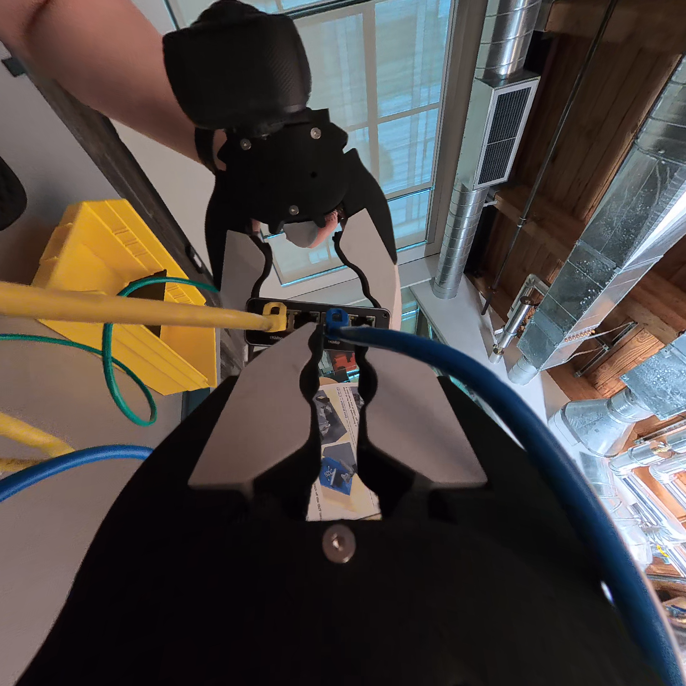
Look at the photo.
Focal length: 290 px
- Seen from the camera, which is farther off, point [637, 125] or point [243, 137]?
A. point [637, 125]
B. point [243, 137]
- A
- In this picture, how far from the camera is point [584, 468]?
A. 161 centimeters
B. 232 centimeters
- B
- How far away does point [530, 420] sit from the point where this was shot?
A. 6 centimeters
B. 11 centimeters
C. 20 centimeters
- A
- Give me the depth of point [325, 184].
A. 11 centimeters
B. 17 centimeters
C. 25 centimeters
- B
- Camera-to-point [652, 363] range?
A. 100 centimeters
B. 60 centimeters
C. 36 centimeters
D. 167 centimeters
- D
